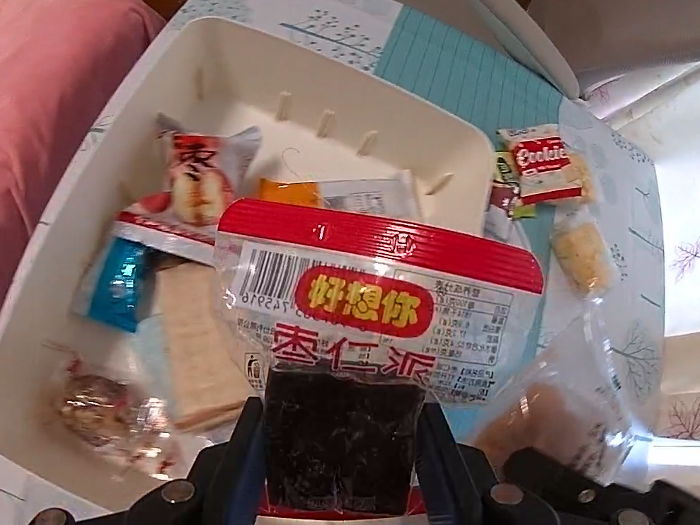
The vertical direction in the picture that takes the red-edged pack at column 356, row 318 to the cream plastic bin at column 328, row 120 is up.
depth from camera, the cream plastic bin at column 328, row 120 vs the red-edged pack: farther
